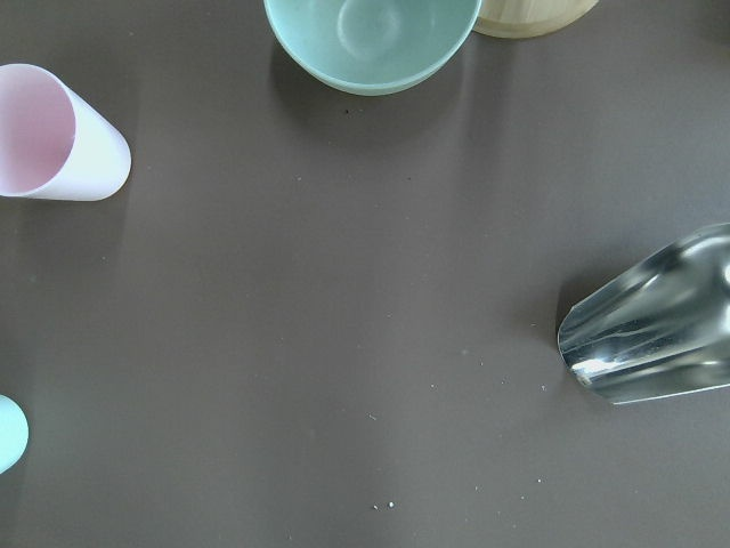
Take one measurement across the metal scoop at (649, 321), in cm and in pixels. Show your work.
Real size ≈ 9.0 cm
Edge pixels: (640, 262), (662, 397)
Size in pixels = √((662 − 640)² + (397 − 262)²) = 137 px
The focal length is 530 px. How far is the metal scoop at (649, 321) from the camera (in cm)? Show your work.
Depth = focal length × real size / size in pixels = 530 × 9.0 / 137 = 34.8 cm
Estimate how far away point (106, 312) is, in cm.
38.1
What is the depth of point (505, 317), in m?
0.364
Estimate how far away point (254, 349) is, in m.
0.373
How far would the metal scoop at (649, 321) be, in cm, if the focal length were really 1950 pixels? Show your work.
Depth = focal length × real size / size in pixels = 1950 × 9.0 / 137 = 128.1 cm
